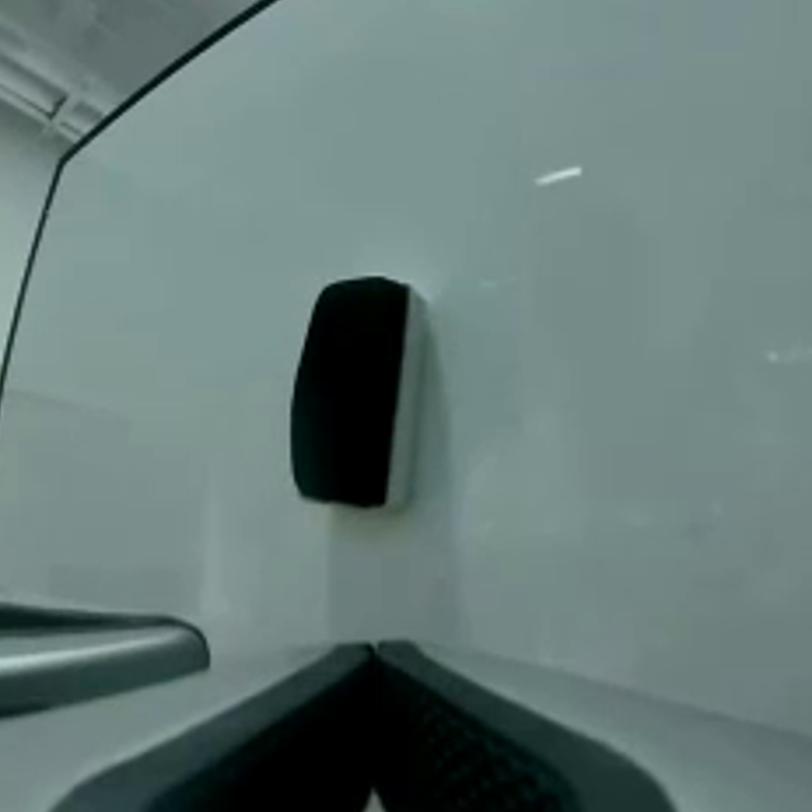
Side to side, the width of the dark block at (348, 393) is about 5.8 cm.
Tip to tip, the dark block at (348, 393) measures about 10.9 cm.
